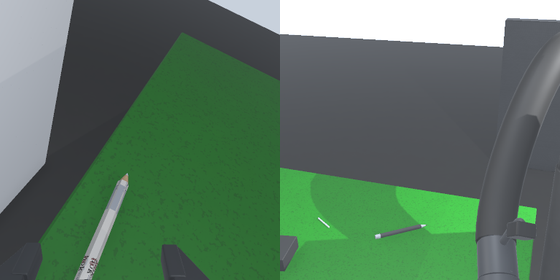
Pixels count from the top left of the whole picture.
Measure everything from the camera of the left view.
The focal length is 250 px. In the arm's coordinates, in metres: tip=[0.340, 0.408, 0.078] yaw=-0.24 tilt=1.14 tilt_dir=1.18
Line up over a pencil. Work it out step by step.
Pencil: at (103, 231)
Spot straight below the gripper: (96, 258)
Error right in the picture ≈ 0.003 m
Error up in the picture ≈ 0.016 m
Picture right, in the arm's axes = (cos(yaw), sin(yaw)) = (cos(-0.24), sin(-0.24)) = (0.971, -0.238)
Picture up, in the arm's axes = (-sin(yaw), cos(yaw)) = (0.238, 0.971)
Move = error right · picture right + error up · picture up = 0.003 · (0.971, -0.238) + 0.016 · (0.238, 0.971) = (0.007, 0.015) m
Target = tip + move = (0.340, 0.408) + (0.007, 0.015) = (0.347, 0.423) m
Distance to move = √(0.007² + 0.015²) = 0.017 m
Lined up before moving (within 0.02 m)? 0.017 < 0.02, so yes
